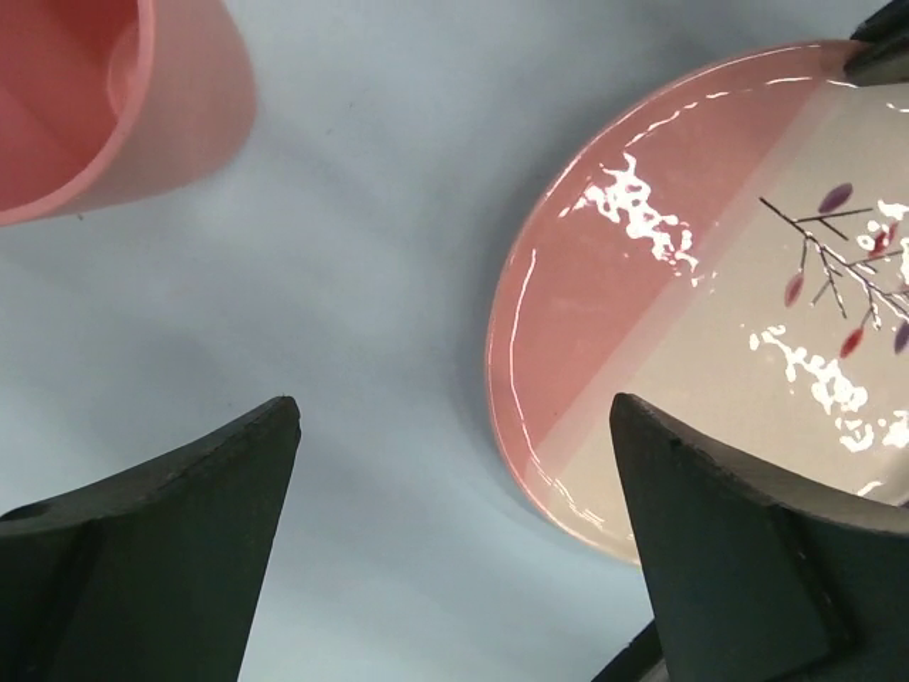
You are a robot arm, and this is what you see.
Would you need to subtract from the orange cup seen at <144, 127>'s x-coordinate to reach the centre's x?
no

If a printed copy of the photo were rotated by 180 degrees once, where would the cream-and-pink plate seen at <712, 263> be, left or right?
left

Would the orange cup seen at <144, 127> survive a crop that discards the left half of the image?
no

